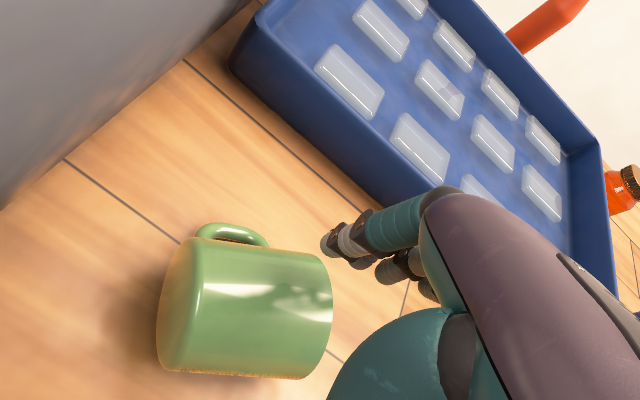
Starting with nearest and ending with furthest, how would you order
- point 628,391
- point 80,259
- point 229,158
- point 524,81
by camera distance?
point 628,391 < point 80,259 < point 229,158 < point 524,81

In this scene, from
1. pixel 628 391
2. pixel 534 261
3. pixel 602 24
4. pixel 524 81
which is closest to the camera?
pixel 628 391

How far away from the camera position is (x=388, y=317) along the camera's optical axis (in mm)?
365

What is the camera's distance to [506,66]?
0.671 meters

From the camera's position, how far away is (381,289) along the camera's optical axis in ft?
1.225

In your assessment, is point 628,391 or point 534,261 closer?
point 628,391

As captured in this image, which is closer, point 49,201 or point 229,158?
point 49,201

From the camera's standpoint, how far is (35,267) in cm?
23.2

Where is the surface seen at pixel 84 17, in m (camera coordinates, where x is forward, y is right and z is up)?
(0.154, -0.083, 0.065)

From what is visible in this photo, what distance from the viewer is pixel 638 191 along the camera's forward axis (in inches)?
24.70

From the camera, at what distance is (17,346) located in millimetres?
214

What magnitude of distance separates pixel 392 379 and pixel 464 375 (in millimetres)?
15

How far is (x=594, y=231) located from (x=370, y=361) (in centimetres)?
60.6

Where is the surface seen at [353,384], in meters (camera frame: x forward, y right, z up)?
(0.103, 0.008, -0.044)

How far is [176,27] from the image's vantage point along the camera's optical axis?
0.860 feet

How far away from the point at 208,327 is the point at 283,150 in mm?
196

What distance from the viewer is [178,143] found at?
31.4 cm

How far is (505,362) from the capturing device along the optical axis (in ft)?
0.260

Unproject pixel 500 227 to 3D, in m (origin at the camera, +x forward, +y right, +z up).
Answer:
(0.110, 0.046, -0.007)

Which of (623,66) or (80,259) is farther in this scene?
(623,66)

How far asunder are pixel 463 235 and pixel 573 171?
2.292 feet

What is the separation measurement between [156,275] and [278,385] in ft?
0.349

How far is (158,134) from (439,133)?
1.103 ft
